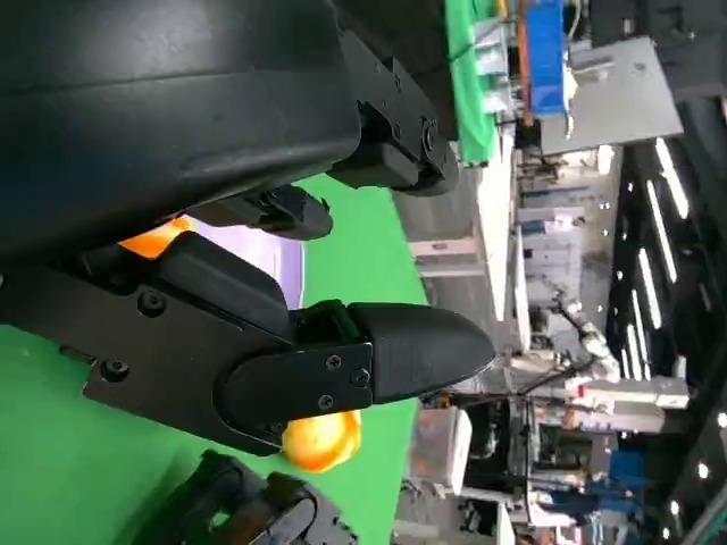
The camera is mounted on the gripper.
The depth of the plate at (256,243) is 351 millimeters.
From the lens, the surface at (582,313) is about 2344 millimeters away.
Between the surface at (514,106) and the surface at (352,221), the greater distance from the camera belongs to the surface at (514,106).
Compared with the surface at (560,95), the surface at (596,83) is farther from the lens by 396 millimeters.
